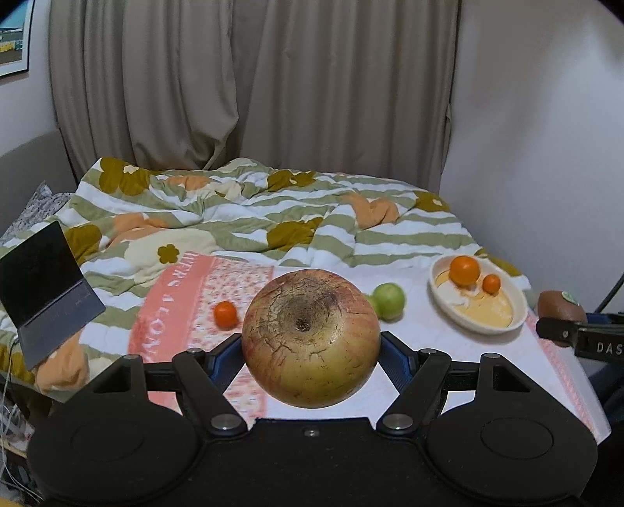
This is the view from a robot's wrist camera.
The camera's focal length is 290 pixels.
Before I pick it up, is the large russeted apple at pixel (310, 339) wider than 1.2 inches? yes
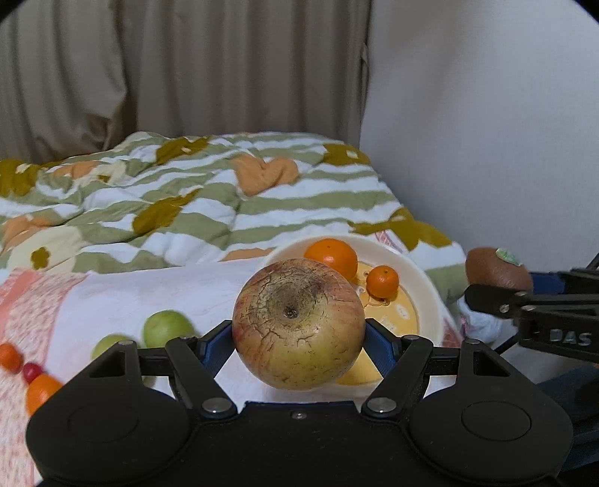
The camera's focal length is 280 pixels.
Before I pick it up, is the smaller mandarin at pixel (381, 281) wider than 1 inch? yes
